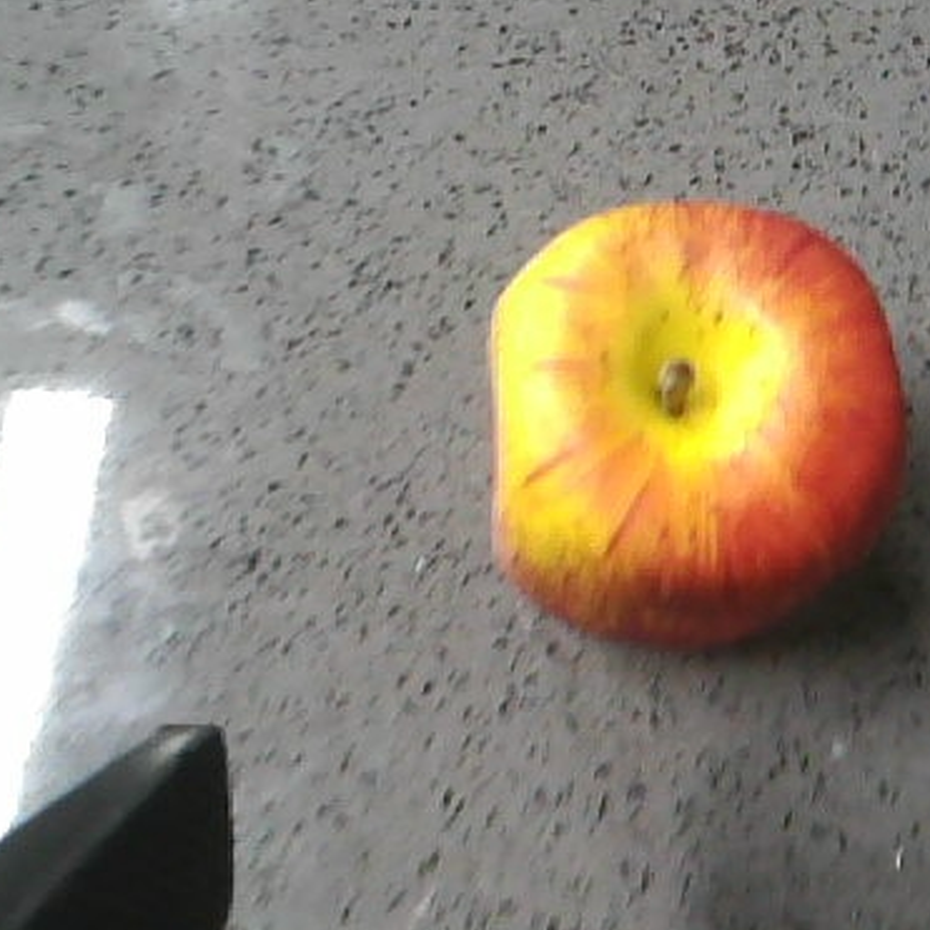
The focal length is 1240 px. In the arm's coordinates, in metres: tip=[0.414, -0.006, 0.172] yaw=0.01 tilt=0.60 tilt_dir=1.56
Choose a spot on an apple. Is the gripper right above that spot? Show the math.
Apple: pixel (703, 402)
Where the gripper would land: (626, 807)
Error right in the picture ≈ 0.010 m
Error up in the picture ≈ 0.060 m
Picture right, in the arm's axes = (cos(yaw), sin(yaw)) = (cos(0.01), sin(0.01)) = (1.000, 0.010)
Picture up, in the arm's axes = (-sin(yaw), cos(yaw)) = (-0.010, 1.000)
Move = error right × picture right + error up × picture up = 0.010 × (1.000, 0.010) + 0.060 × (-0.010, 1.000) = (0.009, 0.060) m
New position = tip + move = (0.414, -0.006) + (0.009, 0.060) = (0.423, 0.054) m
Length of the move = √(0.009² + 0.060²) = 0.061 m
Lined up (within 0.02 m)? 0.061 ≥ 0.02, so no
